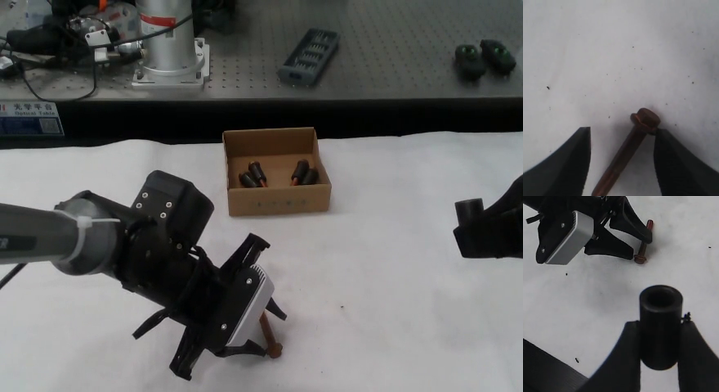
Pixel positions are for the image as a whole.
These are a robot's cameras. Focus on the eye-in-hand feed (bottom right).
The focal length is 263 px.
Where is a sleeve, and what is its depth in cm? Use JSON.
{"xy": [661, 314], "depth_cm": 9.7}
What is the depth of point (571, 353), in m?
0.405
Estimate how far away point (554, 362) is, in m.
0.404
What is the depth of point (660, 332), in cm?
10.1
